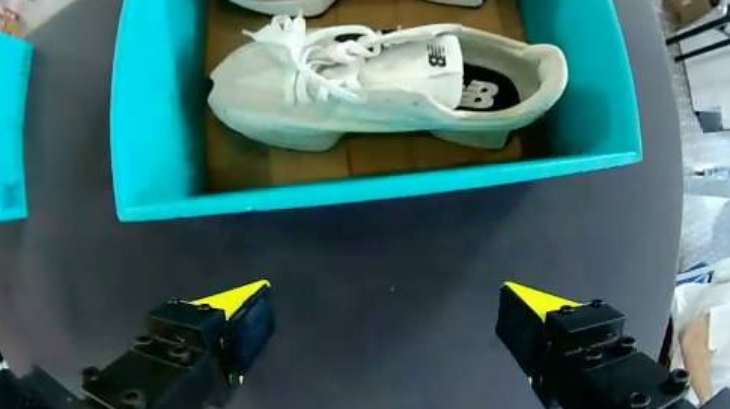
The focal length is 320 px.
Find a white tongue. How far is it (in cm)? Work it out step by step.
Pixel: (428, 66)
Edge pixels: (360, 71), (462, 71)
Apparent size = 462 − 360 = 102 px
Real size ≈ 6.6 cm
Distance from the camera = focal length × real size / apparent size = 320 × 6.6 / 102 = 20.7 cm
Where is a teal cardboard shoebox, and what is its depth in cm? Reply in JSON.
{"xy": [173, 148], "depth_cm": 22.5}
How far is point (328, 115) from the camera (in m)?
0.21
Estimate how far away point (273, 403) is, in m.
0.30
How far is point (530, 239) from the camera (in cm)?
32.1
